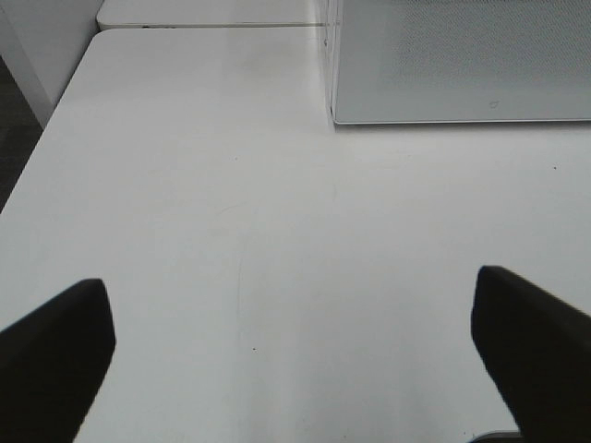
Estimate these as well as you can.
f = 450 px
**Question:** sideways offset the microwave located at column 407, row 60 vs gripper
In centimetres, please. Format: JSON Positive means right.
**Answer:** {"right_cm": 12.2}

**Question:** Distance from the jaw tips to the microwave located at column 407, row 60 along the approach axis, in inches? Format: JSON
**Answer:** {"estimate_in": 15.2}

